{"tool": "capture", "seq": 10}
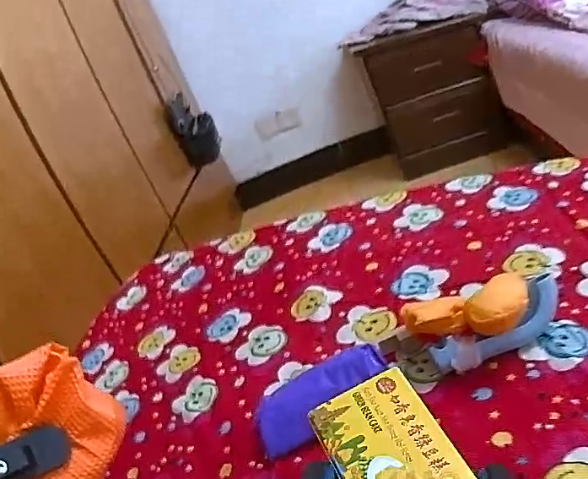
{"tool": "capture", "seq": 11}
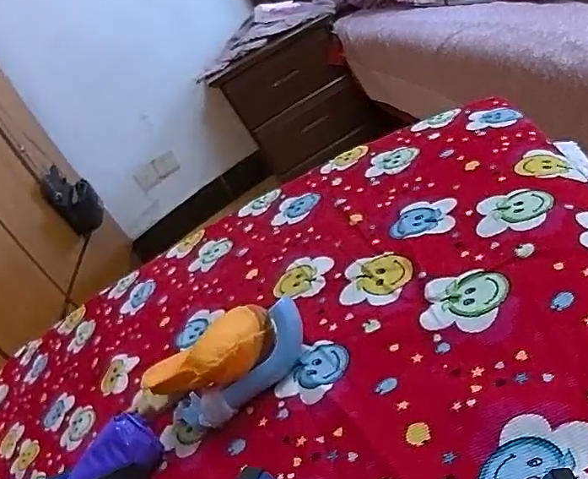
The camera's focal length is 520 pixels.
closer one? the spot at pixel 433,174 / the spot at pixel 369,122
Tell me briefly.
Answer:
the spot at pixel 433,174
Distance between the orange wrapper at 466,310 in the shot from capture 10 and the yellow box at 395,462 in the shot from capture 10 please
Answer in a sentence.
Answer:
That's roughly 134 millimeters.
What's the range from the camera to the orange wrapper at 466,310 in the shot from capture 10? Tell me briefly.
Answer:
227 millimeters.
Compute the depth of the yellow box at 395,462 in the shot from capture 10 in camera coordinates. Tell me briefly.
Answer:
Around 107 millimeters.
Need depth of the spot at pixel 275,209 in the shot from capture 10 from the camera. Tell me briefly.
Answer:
About 2105 millimeters from the camera.
